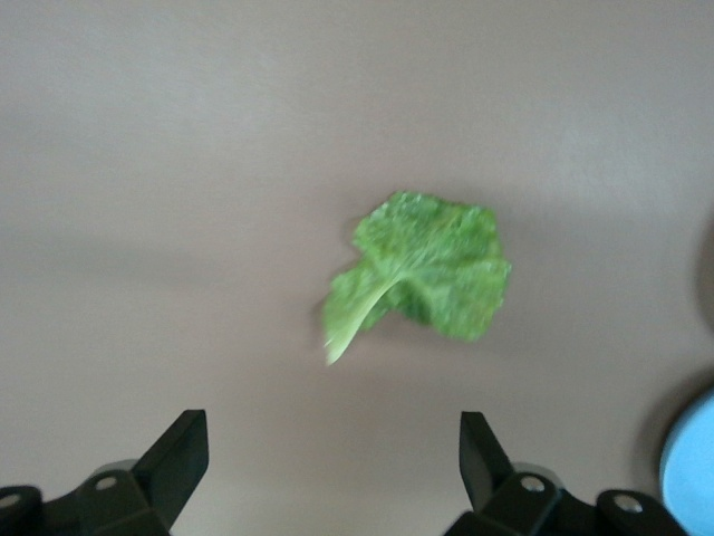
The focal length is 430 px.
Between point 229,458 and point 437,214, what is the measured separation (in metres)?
0.30

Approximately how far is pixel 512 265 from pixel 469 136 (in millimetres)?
114

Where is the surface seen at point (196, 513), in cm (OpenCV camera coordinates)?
(-16.2, 23.8, 42.5)

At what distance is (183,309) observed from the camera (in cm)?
36.5

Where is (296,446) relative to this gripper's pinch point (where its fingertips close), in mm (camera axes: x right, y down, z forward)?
(-51, 102, 244)

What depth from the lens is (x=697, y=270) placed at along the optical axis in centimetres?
38.0

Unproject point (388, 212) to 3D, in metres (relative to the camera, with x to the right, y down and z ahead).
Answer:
(0.023, -0.048, 0.350)

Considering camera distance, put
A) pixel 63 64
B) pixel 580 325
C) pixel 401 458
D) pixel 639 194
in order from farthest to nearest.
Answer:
1. pixel 401 458
2. pixel 580 325
3. pixel 639 194
4. pixel 63 64

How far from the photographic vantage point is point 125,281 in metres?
0.36

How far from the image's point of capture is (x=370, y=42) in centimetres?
31.6

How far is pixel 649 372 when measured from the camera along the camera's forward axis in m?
0.41

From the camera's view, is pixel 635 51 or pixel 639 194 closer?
pixel 635 51

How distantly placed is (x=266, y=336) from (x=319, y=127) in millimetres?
180

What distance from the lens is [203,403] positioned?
391 millimetres

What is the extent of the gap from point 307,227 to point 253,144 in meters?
0.07

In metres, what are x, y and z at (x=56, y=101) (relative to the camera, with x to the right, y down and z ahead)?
(-0.224, -0.126, 0.315)

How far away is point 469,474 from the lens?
13.6cm

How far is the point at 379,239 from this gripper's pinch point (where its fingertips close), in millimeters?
210

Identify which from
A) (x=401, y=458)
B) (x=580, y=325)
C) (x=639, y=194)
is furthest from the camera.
(x=401, y=458)

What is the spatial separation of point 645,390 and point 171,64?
49.9 centimetres

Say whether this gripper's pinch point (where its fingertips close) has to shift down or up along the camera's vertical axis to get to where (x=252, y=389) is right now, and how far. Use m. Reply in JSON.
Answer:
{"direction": "down", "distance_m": 0.043}

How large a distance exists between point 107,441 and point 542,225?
435 millimetres

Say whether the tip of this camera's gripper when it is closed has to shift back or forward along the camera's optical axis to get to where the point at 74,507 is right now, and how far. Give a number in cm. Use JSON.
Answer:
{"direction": "back", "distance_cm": 6.4}

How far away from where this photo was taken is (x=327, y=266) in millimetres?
362

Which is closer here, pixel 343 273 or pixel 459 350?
pixel 343 273

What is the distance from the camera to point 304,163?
1.106ft

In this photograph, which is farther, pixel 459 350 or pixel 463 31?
pixel 459 350
